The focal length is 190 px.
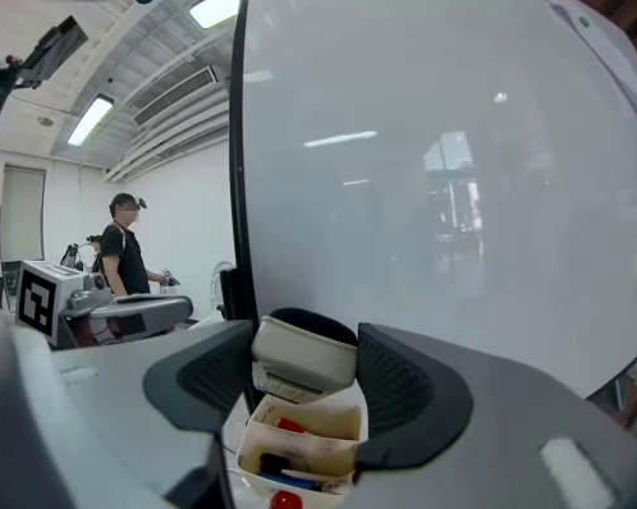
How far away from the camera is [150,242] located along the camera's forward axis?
7.805ft

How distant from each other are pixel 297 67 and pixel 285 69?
0.049 ft

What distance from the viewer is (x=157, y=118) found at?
145.5cm

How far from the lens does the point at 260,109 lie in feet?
0.598

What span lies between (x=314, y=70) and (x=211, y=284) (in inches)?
95.46

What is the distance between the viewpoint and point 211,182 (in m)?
2.065

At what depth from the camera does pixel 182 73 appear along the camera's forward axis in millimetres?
1119

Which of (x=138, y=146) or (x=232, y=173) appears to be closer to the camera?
(x=232, y=173)

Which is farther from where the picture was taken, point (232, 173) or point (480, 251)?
point (232, 173)

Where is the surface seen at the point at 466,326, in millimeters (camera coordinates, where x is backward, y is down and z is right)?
(-178, 81, 158)

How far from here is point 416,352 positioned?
2.42 inches

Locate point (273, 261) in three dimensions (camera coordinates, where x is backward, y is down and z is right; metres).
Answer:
(-0.207, 0.008, -0.049)

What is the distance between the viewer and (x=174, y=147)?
2.033 m

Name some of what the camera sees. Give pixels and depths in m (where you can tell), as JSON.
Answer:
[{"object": "eraser", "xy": [303, 365], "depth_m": 0.084}, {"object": "box", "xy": [301, 446]}, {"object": "glossy white whiteboard", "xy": [444, 163], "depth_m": 0.158}]

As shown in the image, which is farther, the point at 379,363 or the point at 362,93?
the point at 362,93

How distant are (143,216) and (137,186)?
614mm

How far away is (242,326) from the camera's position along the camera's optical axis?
8.8cm

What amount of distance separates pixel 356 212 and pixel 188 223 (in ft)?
8.762
